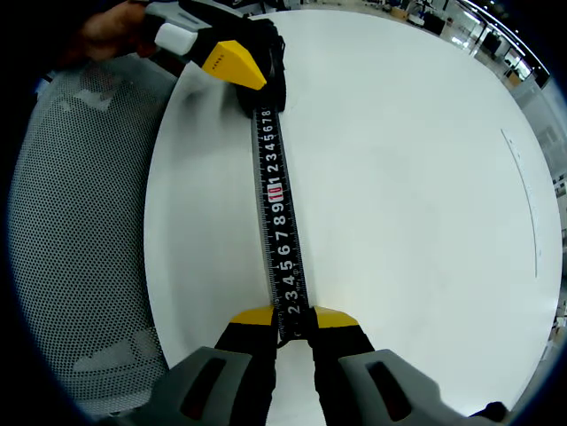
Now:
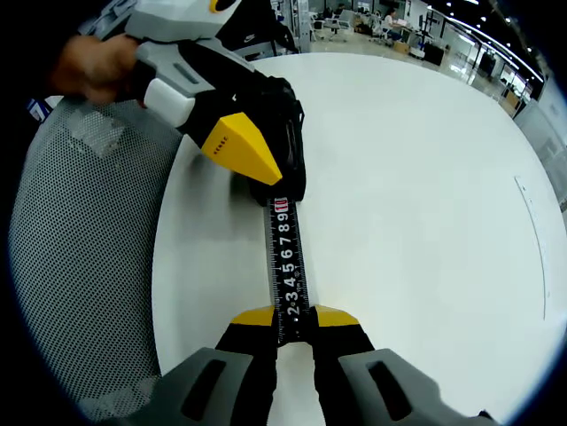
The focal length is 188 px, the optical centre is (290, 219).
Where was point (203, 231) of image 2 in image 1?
[196, 149]
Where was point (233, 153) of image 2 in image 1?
[227, 67]
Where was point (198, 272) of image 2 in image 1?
[191, 185]
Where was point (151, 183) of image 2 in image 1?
[146, 123]
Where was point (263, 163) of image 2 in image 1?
[251, 72]
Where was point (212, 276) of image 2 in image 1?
[203, 185]
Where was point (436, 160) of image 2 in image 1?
[417, 96]
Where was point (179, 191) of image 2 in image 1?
[174, 123]
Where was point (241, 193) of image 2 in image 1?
[232, 114]
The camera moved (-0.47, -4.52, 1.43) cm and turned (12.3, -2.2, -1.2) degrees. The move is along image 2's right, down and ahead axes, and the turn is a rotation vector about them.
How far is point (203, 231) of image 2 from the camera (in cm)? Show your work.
Match in image 1: (196, 149)
Lens distortion: too large to triangulate
Depth by eye ~ 15.9 cm
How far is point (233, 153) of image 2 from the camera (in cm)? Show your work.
Match in image 1: (227, 67)
Lens distortion: too large to triangulate
Depth by eye ~ 10.1 cm
